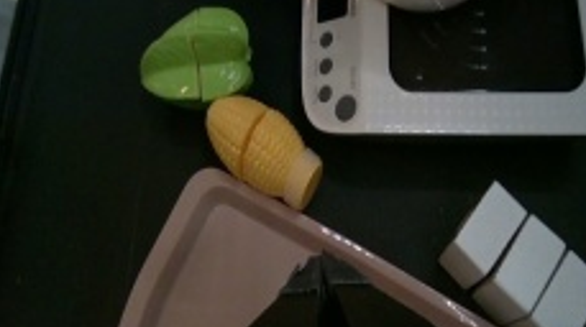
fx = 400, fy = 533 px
The plate at (226, 251) has a depth from the camera of 25.8cm.
From one end to the other, the corn at (257, 144) is roughly 7.7cm.
The actual distance between the white box at (492, 226) and the corn at (257, 144) is close to 13.6cm.
